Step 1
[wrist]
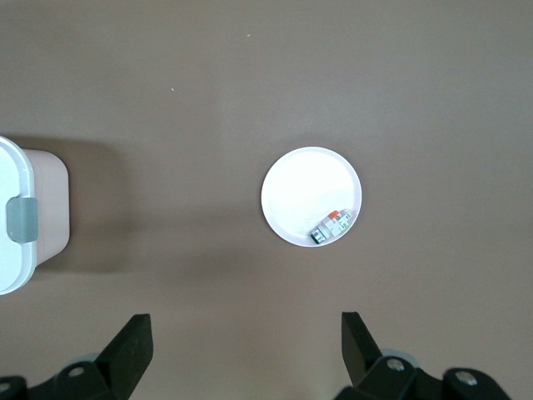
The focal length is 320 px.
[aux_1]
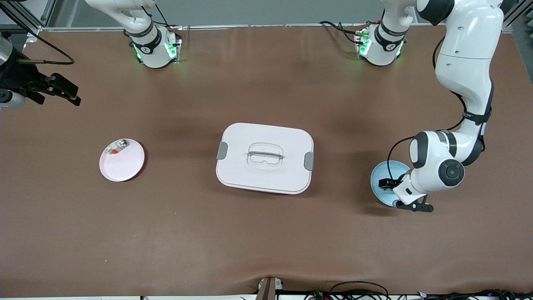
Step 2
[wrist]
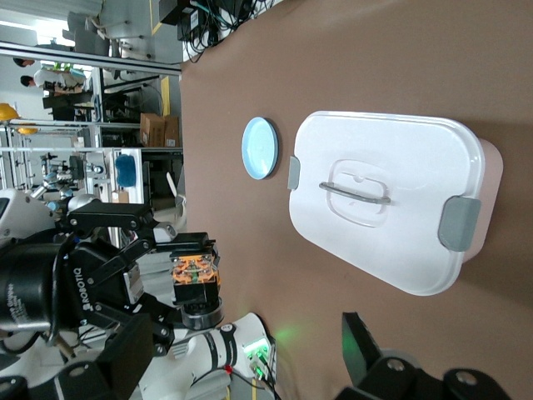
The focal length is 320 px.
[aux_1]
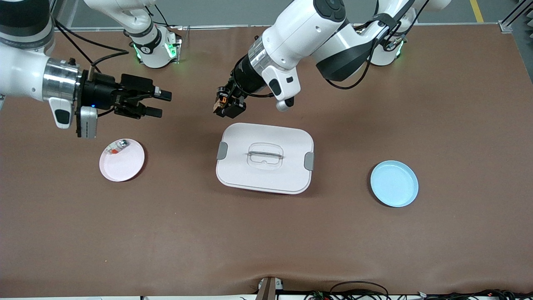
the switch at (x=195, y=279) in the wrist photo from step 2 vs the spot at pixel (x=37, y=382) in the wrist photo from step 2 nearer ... The switch at (x=195, y=279) in the wrist photo from step 2.
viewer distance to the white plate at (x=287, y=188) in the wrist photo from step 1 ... 60.1 cm.
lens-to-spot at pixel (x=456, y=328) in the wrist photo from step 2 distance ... 54.3 cm.
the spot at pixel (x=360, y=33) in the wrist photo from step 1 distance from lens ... 57.1 cm.
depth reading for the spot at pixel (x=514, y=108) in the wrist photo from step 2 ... 44.9 cm.
